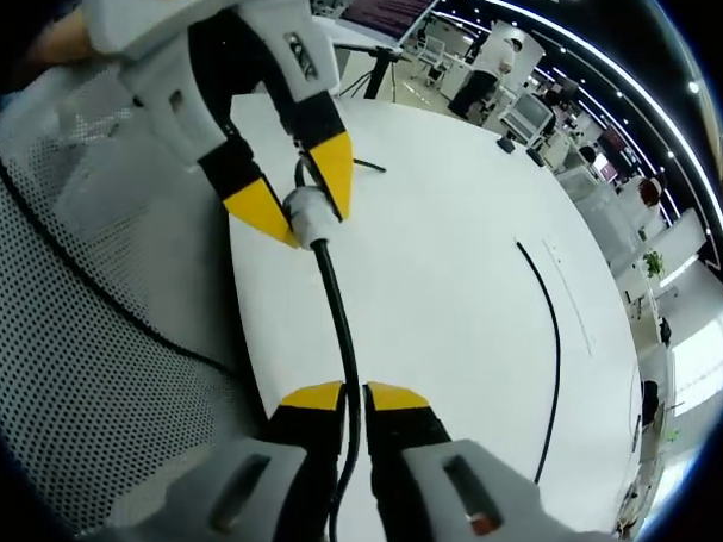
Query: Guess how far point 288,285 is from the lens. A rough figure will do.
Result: 23 cm.
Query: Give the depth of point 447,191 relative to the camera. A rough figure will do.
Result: 39 cm.
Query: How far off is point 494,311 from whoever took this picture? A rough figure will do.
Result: 30 cm.
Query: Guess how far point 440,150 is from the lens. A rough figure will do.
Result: 46 cm.
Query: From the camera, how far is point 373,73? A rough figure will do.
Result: 56 cm.
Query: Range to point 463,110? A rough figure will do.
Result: 295 cm.
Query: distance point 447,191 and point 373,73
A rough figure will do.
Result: 48 cm.
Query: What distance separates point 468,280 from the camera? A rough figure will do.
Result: 31 cm.
